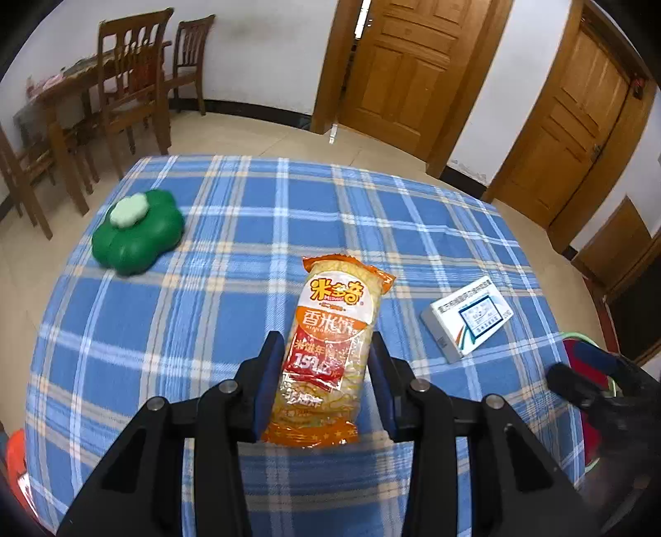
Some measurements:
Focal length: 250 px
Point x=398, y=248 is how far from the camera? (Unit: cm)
23.9 cm
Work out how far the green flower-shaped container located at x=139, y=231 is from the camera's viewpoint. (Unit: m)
0.162 m
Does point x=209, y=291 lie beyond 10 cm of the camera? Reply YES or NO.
YES
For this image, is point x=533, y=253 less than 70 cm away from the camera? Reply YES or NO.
NO
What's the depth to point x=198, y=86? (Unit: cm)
141.0 cm
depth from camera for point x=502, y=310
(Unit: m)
0.191 m
